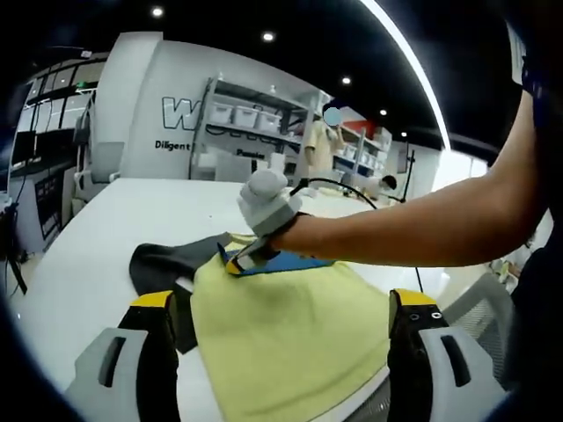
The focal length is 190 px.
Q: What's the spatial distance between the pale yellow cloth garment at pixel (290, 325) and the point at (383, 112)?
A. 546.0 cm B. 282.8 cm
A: A
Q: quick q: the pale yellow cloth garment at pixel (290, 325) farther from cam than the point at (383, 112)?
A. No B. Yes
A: A
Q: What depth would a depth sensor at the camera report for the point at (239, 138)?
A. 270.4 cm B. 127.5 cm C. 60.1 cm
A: A
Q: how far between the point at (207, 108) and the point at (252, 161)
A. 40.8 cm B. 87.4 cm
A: B
